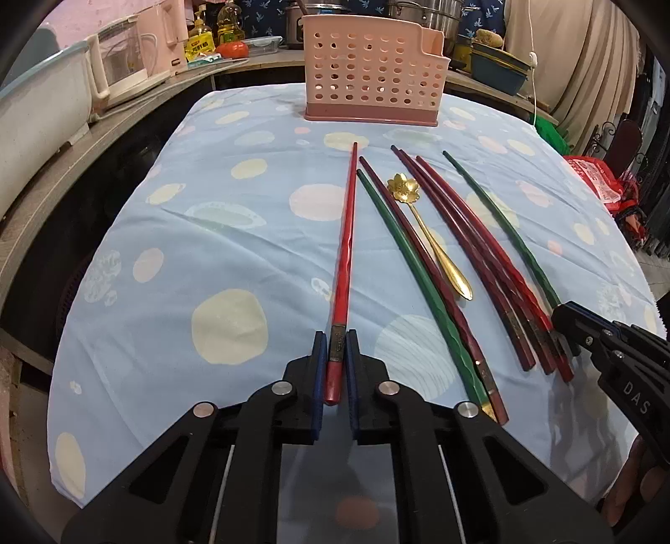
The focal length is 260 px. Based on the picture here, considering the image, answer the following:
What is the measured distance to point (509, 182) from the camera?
0.23 meters

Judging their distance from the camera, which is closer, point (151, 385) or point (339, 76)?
point (151, 385)

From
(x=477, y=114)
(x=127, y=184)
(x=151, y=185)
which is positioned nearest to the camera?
(x=151, y=185)

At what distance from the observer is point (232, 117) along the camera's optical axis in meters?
0.31

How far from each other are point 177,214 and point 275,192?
3.40 inches

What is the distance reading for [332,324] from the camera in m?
0.13

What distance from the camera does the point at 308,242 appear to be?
0.17 metres

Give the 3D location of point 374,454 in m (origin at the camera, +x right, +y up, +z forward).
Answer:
(0.018, -0.083, 0.095)

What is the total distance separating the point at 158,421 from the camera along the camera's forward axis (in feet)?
0.31

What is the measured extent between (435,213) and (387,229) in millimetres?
47

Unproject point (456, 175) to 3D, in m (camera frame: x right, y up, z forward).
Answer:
(0.120, 0.095, 0.223)

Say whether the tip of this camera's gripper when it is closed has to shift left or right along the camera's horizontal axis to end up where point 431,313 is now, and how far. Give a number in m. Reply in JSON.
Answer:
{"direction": "right", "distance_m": 0.055}

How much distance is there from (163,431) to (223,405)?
41mm

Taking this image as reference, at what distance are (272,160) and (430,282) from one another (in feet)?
0.60

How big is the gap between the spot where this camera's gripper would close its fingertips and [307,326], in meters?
0.02

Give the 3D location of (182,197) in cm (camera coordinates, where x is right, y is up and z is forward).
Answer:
(-13.9, 6.7, 19.7)

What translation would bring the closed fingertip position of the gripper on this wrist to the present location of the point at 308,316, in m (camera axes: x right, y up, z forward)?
(-0.014, 0.011, 0.005)

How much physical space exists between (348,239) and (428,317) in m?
0.07

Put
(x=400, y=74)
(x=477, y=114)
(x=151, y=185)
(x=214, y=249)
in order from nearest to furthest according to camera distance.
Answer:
(x=214, y=249) < (x=151, y=185) < (x=400, y=74) < (x=477, y=114)

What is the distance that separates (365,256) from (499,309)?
9.4 cm

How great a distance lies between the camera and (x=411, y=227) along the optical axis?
6.85 inches

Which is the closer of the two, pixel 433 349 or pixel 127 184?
pixel 433 349

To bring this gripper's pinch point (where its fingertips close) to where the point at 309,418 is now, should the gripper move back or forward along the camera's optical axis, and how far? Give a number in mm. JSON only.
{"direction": "back", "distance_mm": 65}

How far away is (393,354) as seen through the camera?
0.12 metres

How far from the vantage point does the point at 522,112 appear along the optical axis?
57.6 cm

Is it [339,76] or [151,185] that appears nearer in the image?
[151,185]

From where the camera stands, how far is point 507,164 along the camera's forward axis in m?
0.25
